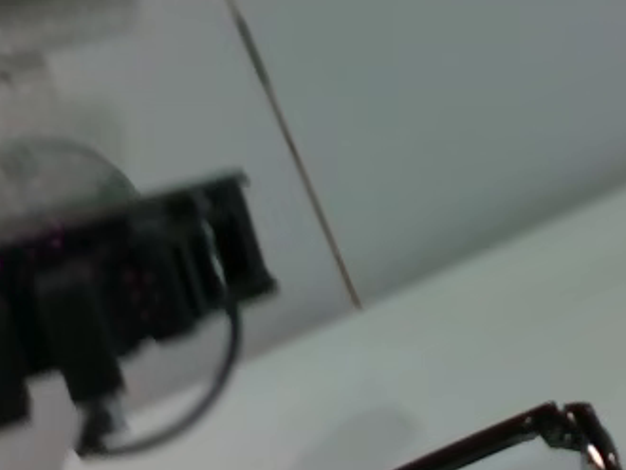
Work out which of the point at [600, 446] and the point at [532, 154] is closer to the camera.
A. the point at [600, 446]
B. the point at [532, 154]
Answer: A
Estimate the distance from the camera to the point at [499, 182].
A. 63.1 in
B. 131.6 in
C. 30.3 in
D. 14.5 in
Answer: C
How far does the point at [141, 393] lie from the point of view of this shot?
A. 28.6 in
B. 80.9 in
C. 40.5 in
D. 57.3 in
Answer: A
How far are the point at [532, 154] and the point at [247, 107] from each other?
A. 5.6 in
B. 7.8 in
Answer: B
Camera-to-point at [463, 300] range?
A. 14.5 in
B. 52.4 in
C. 27.5 in
Answer: C
In this picture, how far from the camera is the point at [247, 107]?
A. 16.0 in
B. 48.7 in
C. 9.1 in
D. 27.9 in
Answer: D
